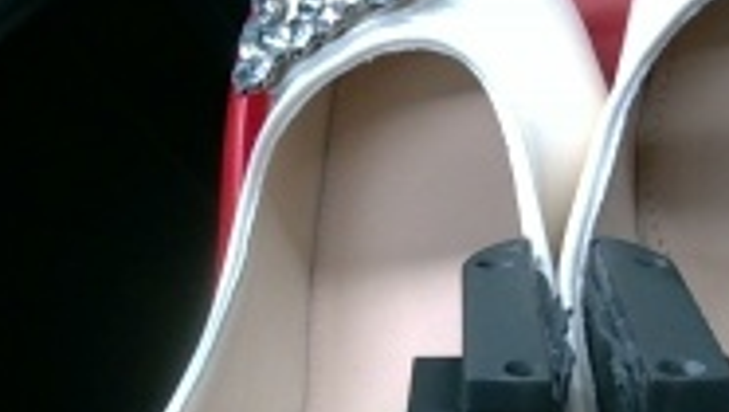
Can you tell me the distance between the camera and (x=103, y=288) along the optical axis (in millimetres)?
1204

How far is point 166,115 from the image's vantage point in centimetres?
120.5

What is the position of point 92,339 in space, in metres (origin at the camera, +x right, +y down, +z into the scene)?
(-0.361, 0.182, 1.204)

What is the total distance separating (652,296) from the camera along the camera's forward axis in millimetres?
87

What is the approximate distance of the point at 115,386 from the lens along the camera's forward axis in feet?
4.034

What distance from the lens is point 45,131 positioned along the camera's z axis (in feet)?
3.708

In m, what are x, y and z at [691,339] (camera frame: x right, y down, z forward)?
(0.032, 0.013, 0.078)

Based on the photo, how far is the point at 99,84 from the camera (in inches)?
45.56

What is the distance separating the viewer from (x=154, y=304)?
124.5 centimetres

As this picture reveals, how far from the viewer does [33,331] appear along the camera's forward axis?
3.806 ft

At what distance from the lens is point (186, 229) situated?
4.115 ft
